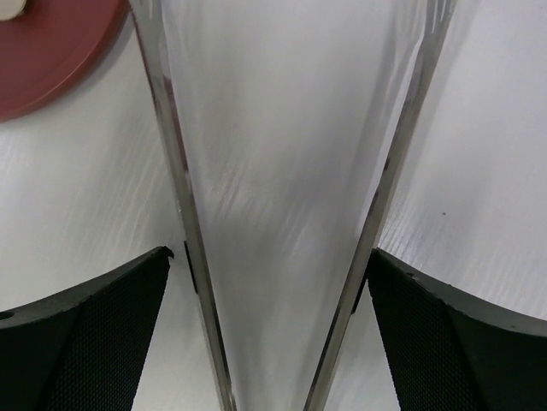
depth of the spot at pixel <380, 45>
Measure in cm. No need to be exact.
15 centimeters or so.
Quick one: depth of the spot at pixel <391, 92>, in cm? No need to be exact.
Approximately 15 centimeters.
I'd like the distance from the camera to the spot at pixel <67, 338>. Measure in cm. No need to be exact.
8 centimeters or so.
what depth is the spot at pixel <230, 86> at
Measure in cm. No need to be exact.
Close to 15 centimeters.
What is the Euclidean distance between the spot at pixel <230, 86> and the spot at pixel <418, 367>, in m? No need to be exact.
Estimated: 0.13 meters.
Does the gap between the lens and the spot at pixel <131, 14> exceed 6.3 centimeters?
yes
